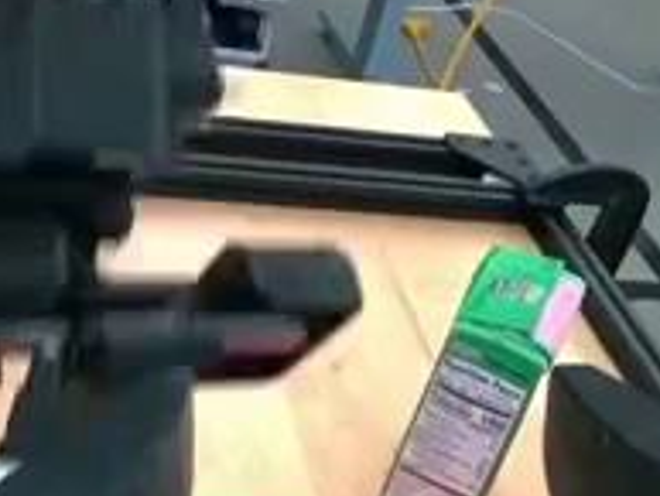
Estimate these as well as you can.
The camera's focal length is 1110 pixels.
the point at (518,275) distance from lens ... 0.48 meters
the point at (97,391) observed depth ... 0.26 meters
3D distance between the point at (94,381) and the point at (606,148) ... 2.69 meters
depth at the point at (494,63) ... 3.13 meters
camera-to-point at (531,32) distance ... 3.38 meters
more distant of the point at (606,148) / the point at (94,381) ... The point at (606,148)
